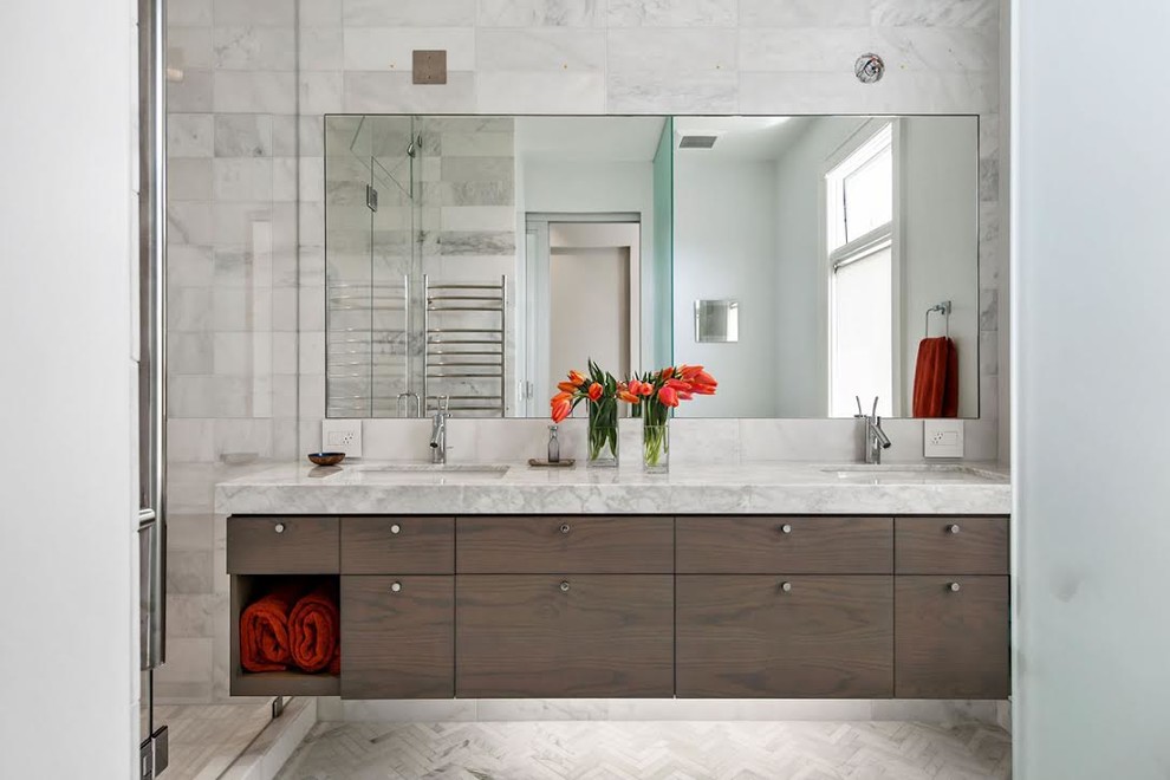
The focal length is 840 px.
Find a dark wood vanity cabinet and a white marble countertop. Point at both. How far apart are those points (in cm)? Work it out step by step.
Dark wood vanity cabinet: at (641, 604), depth ≈ 224.3 cm
White marble countertop: at (617, 492), depth ≈ 224.3 cm
Gap in the image plane ≈ 30.8 cm
Depth gap = 224.3 − 224.3 = 0.0 cm
Distance = √(gap in the image plane² + depth gap²) = √(30.8² + 0.0²) = 30.8 cm
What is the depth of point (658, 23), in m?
2.765
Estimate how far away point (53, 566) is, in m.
0.980
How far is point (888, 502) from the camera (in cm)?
223.4
